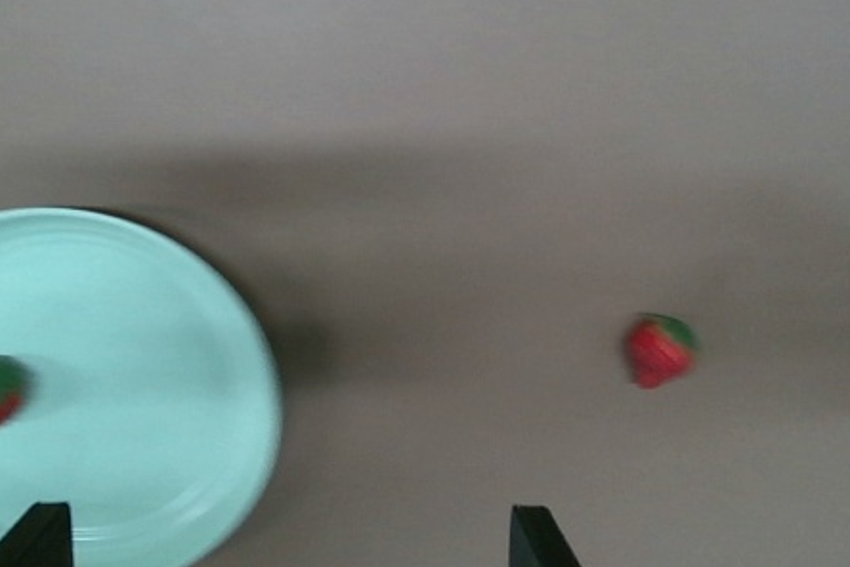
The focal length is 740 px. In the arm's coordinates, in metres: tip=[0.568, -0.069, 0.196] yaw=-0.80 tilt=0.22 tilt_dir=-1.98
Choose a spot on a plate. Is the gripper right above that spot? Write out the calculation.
Plate: at (146, 424)
Where the gripper would land: (283, 251)
Gap right in the picture ≈ -0.072 m
Gap up in the picture ≈ -0.085 m
Picture right, in the arm's axes = (cos(yaw), sin(yaw)) = (cos(-0.80), sin(-0.80)) = (0.697, -0.717)
Picture up, in the arm's axes = (-sin(yaw), cos(yaw)) = (0.717, 0.697)
Move = gap right · picture right + gap up · picture up = -0.072 · (0.697, -0.717) + (-0.085) · (0.717, 0.697) = (-0.111, -0.008) m
Target = tip + move = (0.568, -0.069) + (-0.111, -0.008) = (0.457, -0.077) m
Length of the move = √((-0.111)² + (-0.008)²) = 0.111 m
Lined up (within 0.02 m)? 0.111 ≥ 0.02, so no
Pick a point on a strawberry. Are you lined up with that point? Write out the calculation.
Strawberry: at (663, 346)
Where the gripper would land: (283, 251)
Gap right in the picture ≈ 0.187 m
Gap up in the picture ≈ -0.052 m
Picture right, in the arm's axes = (cos(yaw), sin(yaw)) = (cos(-0.80), sin(-0.80)) = (0.697, -0.717)
Picture up, in the arm's axes = (-sin(yaw), cos(yaw)) = (0.717, 0.697)
Move = gap right · picture right + gap up · picture up = 0.187 · (0.697, -0.717) + (-0.052) · (0.717, 0.697) = (0.093, -0.170) m
Target = tip + move = (0.568, -0.069) + (0.093, -0.170) = (0.661, -0.239) m
Length of the move = √(0.093² + (-0.170)²) = 0.194 m
Lined up (within 0.02 m)? 0.194 ≥ 0.02, so no
